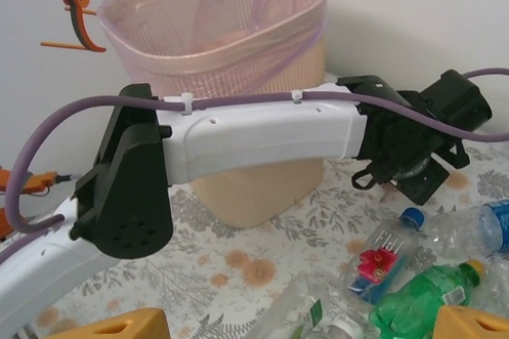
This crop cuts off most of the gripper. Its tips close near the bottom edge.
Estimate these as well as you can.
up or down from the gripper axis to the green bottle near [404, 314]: Down.
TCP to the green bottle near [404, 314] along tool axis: 257 millimetres.
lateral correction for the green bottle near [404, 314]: Right.
